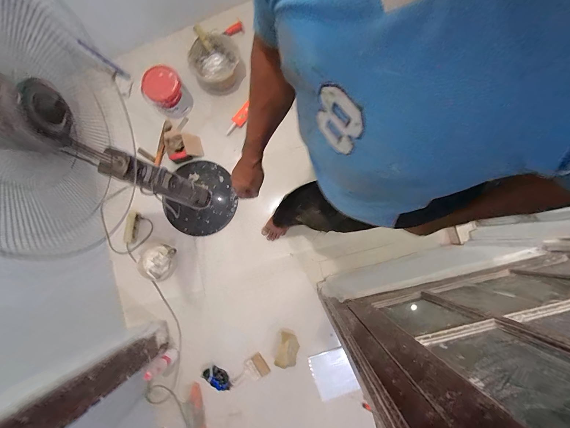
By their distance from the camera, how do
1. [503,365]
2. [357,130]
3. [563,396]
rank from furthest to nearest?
[503,365] → [563,396] → [357,130]

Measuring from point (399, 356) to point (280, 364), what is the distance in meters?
0.956

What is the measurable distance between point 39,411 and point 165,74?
1311 millimetres

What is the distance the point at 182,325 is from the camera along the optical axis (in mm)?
1313

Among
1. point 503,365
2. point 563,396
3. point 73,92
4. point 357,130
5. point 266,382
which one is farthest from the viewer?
point 266,382

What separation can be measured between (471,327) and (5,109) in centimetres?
86.9

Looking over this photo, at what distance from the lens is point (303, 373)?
1.257 metres

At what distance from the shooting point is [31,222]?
17.33 inches

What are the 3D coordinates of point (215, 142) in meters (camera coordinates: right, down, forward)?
(-0.369, -0.377, 1.390)

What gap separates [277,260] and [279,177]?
0.442 m

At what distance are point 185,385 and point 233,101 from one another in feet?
4.749

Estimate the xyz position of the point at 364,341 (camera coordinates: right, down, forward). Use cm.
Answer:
(16.2, 25.9, 53.5)

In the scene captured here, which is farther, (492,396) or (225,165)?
(225,165)

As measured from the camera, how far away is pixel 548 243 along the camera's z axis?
2.762 ft

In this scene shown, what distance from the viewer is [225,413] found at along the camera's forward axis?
4.117ft

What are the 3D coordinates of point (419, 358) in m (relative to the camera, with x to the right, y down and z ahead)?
(0.212, 0.227, 0.414)

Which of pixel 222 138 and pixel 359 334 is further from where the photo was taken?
pixel 222 138

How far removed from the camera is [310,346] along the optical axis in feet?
4.254

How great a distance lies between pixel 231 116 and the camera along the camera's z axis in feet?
4.580

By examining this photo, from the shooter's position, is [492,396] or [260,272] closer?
[492,396]

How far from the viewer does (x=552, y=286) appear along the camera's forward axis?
59.1 centimetres

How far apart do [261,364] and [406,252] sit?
915 mm

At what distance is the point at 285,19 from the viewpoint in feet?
0.788
